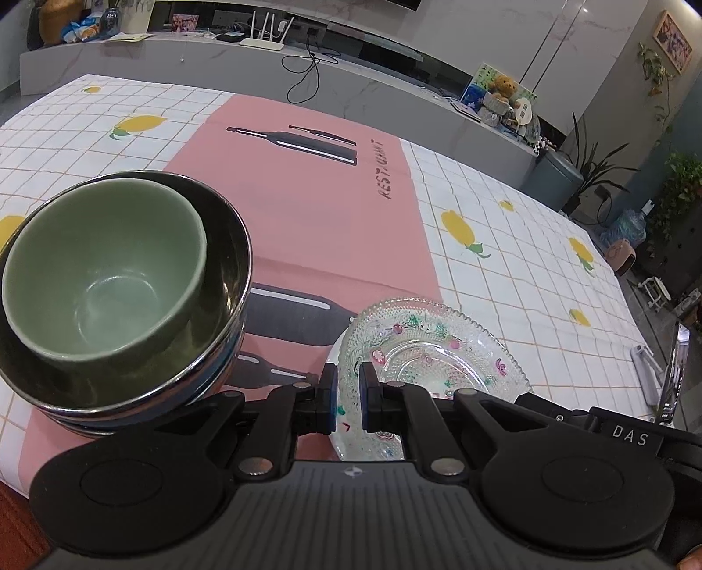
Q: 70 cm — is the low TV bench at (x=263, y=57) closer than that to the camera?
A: no
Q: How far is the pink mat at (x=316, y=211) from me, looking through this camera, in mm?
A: Approximately 310 mm.
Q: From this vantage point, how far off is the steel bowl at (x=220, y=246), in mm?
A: Looks like 129 mm.
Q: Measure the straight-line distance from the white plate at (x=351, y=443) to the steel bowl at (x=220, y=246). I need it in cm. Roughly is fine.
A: Approximately 11 cm.
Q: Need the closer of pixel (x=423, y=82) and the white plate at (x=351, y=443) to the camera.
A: That's the white plate at (x=351, y=443).
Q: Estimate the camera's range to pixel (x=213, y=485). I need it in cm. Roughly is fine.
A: Close to 5 cm.
